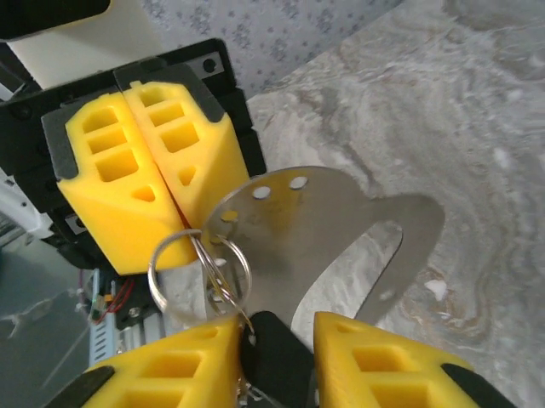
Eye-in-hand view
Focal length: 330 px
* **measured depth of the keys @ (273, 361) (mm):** 85
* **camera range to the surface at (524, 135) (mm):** 387
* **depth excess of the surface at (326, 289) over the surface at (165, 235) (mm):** 290
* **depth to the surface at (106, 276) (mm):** 525
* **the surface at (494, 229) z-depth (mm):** 337
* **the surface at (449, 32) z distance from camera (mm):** 563
